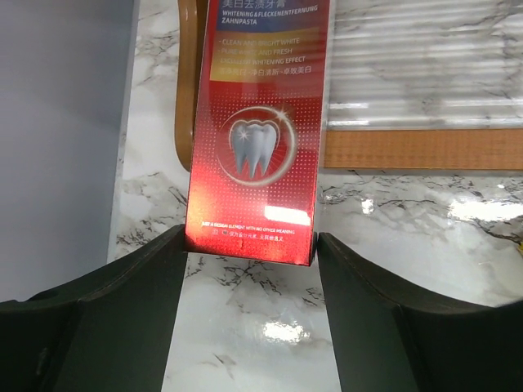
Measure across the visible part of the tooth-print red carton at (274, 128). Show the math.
Physical size ≈ 5.5 cm
Opposite edges: (196, 121), (322, 133)
Size in pixels = √((322 − 196)² + (133 − 121)²) = 127 px
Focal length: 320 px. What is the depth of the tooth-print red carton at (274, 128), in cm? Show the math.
Distance from the camera = focal length × physical size / size in pixels = 320 × 5.5 / 127 = 13.9 cm
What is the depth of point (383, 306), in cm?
6.7
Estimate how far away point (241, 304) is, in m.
0.200
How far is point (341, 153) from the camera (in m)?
0.167
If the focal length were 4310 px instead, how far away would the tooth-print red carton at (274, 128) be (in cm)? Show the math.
Distance from the camera = focal length × physical size / size in pixels = 4310 × 5.5 / 127 = 186.7 cm
